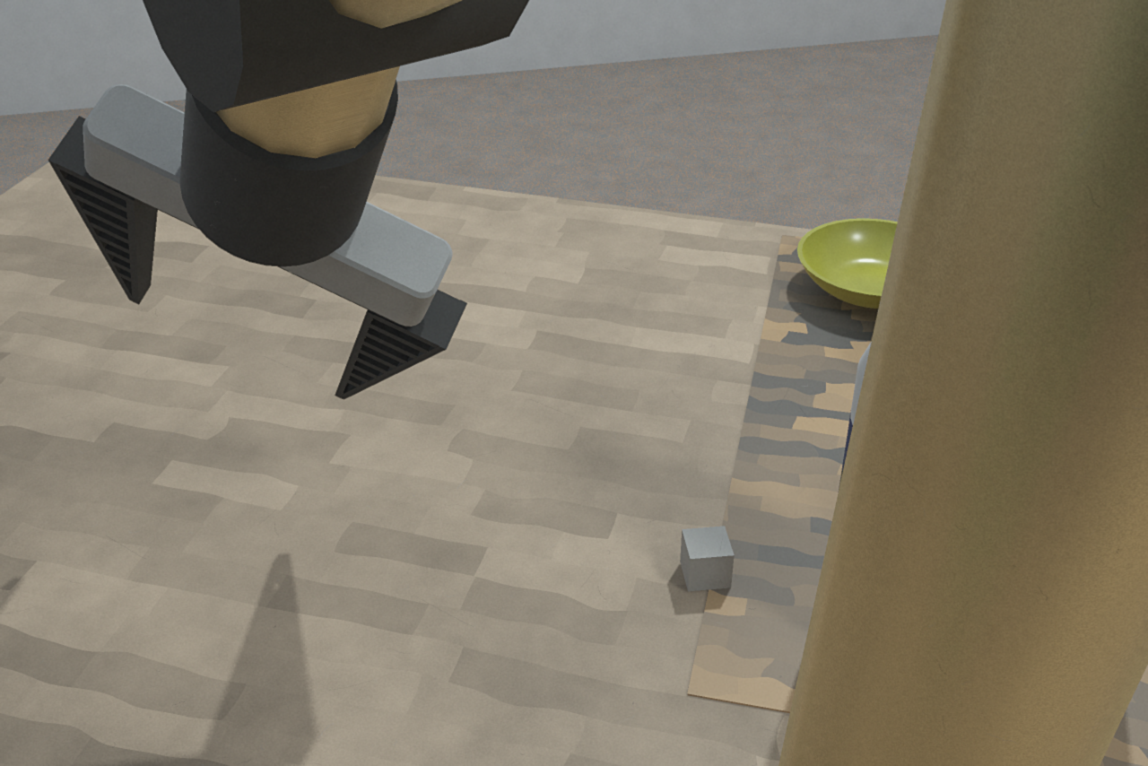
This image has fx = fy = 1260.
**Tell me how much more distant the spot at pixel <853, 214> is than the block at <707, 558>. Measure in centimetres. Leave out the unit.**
195.9

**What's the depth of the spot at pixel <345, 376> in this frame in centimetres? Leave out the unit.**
59.0

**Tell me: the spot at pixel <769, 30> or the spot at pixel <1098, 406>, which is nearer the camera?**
spot at pixel <1098, 406>

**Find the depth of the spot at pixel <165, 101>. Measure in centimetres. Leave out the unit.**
304.9

